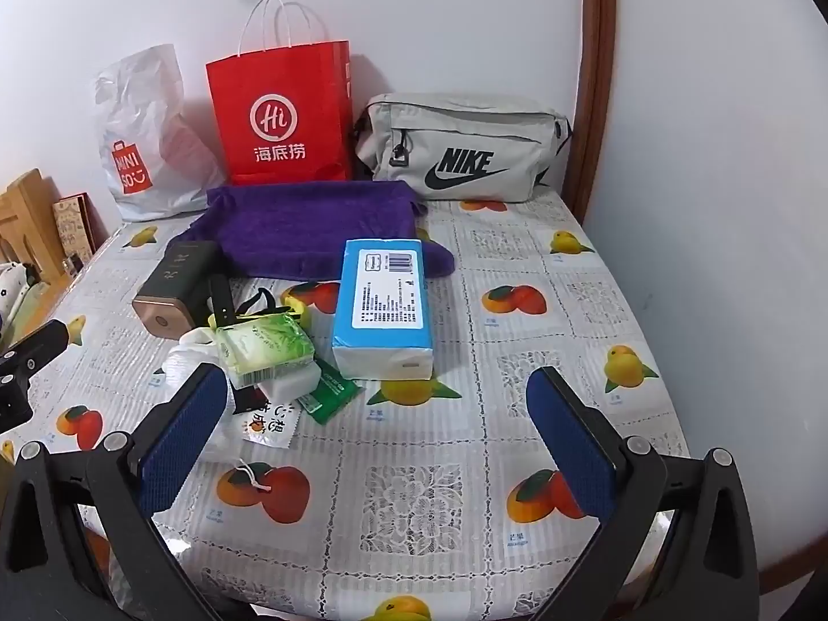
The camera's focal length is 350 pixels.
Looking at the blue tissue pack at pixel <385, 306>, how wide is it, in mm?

88 mm.

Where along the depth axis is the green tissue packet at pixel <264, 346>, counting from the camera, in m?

0.278 m.

